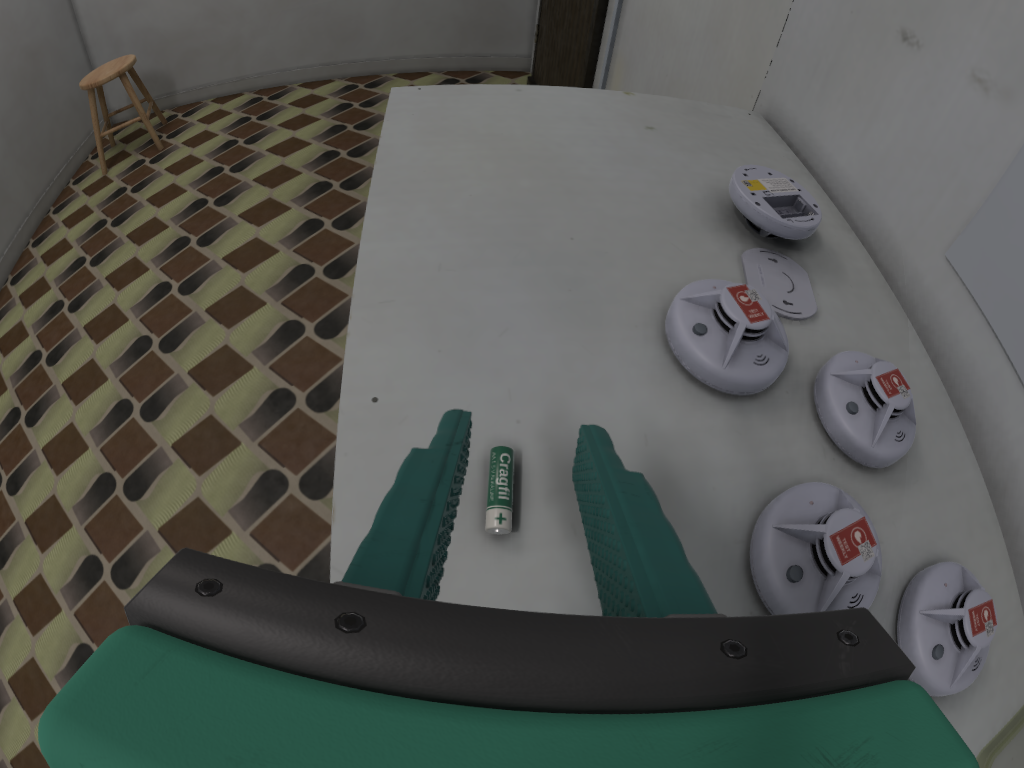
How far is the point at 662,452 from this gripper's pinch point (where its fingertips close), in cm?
13.7

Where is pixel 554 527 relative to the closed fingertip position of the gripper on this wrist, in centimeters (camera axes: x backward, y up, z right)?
(-7.1, -5.6, 1.9)

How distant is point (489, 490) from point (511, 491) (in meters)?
0.012

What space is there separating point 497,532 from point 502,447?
49 millimetres

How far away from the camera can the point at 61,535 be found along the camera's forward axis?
2.866 feet

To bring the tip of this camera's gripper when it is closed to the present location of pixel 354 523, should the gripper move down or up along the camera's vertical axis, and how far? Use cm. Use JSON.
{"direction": "down", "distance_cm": 5.4}

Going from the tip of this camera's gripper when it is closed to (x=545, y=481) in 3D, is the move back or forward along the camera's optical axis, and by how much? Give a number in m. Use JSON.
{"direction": "forward", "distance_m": 0.086}

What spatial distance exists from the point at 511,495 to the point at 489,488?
1.3 centimetres

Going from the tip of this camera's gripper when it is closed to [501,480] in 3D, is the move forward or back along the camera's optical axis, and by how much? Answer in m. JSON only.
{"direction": "forward", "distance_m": 0.069}

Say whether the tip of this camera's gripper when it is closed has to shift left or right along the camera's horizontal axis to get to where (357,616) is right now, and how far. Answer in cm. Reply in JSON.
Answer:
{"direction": "left", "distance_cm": 2.7}

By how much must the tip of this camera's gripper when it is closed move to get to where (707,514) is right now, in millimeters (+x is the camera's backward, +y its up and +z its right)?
(-81, -55, 115)

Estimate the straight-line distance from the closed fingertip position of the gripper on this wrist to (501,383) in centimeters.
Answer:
12.3

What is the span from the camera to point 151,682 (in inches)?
1.72

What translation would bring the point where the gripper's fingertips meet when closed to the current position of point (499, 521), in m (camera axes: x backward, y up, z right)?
(-0.056, -0.048, -0.011)

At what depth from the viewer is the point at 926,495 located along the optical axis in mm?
301

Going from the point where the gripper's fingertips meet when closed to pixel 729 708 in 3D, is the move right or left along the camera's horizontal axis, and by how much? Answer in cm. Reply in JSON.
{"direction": "right", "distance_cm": 2.6}

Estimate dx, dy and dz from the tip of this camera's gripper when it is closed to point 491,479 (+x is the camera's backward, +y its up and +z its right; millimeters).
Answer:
(-72, -28, -16)

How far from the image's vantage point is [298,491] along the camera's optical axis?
102.7cm

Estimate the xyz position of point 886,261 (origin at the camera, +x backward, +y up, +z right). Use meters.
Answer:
(-0.452, 0.138, 0.423)

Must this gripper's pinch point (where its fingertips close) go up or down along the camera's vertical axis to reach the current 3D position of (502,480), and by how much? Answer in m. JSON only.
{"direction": "down", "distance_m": 0.028}
